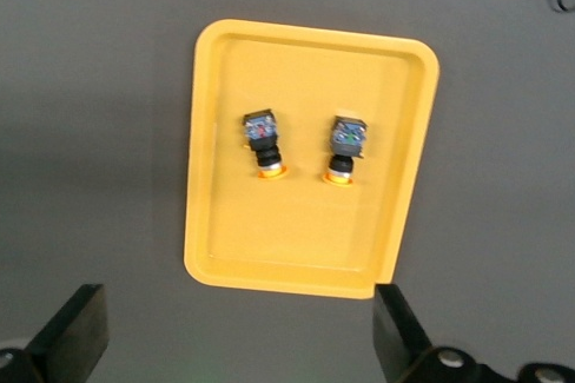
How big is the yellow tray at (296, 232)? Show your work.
Physical size ≈ 26.3 cm
Edges: (190, 149), (415, 171)
Size in the image = √((415 − 190)² + (171 − 149)²) = 226 px
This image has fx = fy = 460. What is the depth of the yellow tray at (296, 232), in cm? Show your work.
Depth = focal length × physical size / size in the image = 460 × 26.3 / 226 = 53.5 cm
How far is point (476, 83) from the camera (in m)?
0.524
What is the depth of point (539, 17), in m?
0.500
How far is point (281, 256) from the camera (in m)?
0.599
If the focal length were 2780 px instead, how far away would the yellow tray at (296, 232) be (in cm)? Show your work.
Depth = focal length × physical size / size in the image = 2780 × 26.3 / 226 = 323.5 cm
